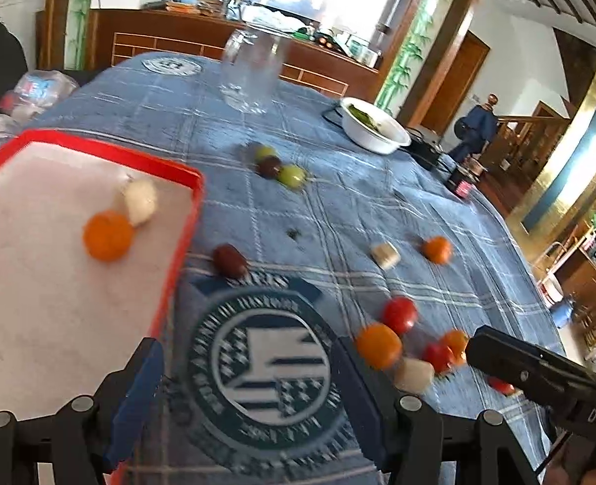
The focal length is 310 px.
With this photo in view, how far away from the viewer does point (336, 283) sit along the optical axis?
0.890 feet

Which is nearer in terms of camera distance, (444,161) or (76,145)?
(76,145)

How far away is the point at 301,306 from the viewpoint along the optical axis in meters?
0.24

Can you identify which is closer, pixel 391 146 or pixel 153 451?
pixel 153 451

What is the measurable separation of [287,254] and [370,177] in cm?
24.4

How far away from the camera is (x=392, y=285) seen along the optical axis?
0.986ft

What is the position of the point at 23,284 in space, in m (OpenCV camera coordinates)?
(-0.177, 0.025, 0.138)

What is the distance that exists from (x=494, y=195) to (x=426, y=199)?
2985 mm

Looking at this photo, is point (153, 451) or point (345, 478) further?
point (345, 478)

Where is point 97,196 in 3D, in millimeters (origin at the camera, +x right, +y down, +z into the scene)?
(-169, -42, 218)

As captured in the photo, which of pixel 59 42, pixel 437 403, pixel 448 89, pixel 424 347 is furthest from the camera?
pixel 448 89

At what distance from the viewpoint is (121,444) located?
5.5 centimetres

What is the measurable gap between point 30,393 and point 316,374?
0.606 ft

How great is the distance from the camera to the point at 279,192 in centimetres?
33.8

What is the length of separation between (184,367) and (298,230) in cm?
17.4

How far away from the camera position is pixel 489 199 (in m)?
2.74

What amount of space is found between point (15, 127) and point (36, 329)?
0.74 metres

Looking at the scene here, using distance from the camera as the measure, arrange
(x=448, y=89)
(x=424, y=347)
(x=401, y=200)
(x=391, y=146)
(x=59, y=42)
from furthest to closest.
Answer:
1. (x=448, y=89)
2. (x=59, y=42)
3. (x=391, y=146)
4. (x=401, y=200)
5. (x=424, y=347)

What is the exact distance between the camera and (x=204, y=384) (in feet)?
0.53

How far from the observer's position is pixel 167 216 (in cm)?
23.4

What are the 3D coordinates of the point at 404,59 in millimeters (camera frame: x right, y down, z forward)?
(538, -855, 1199)

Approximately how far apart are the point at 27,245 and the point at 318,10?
140.3 centimetres

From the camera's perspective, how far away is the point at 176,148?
12.52 inches
